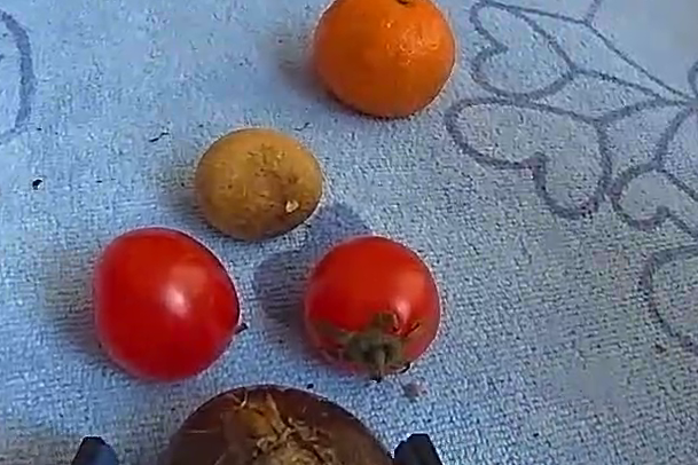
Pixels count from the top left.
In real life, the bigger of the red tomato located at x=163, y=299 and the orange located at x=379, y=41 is the orange.
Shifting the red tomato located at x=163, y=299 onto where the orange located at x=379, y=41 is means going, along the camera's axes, 5 cm to the right, 7 cm up and 5 cm forward.
